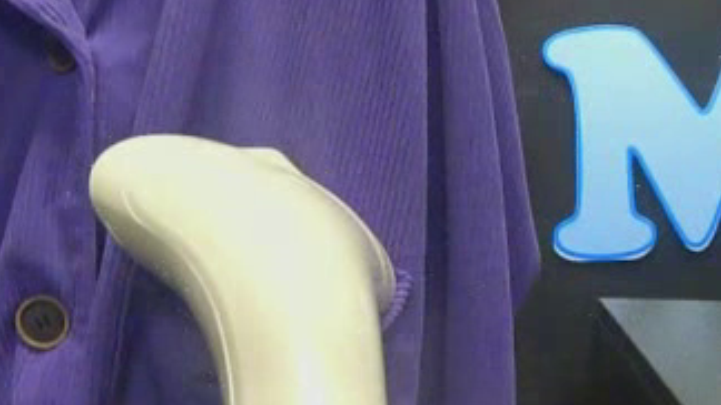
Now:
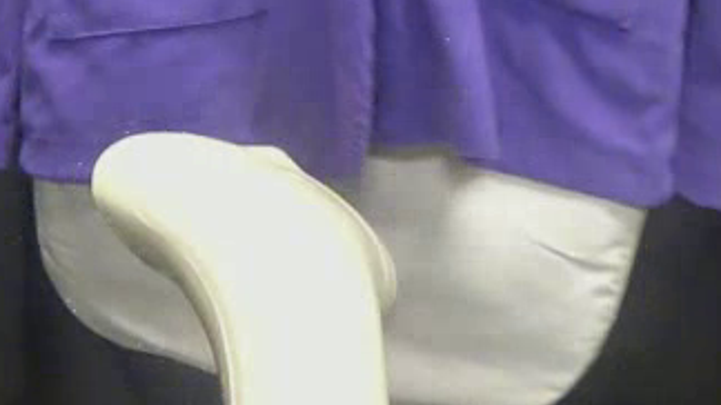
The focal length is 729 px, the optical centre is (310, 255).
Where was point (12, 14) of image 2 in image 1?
out of view
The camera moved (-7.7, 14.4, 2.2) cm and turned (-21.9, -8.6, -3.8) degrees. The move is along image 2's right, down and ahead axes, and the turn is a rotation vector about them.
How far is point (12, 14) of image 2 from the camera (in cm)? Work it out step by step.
Match in image 1: out of view, so can't triangulate
Depth ≈ 38.0 cm
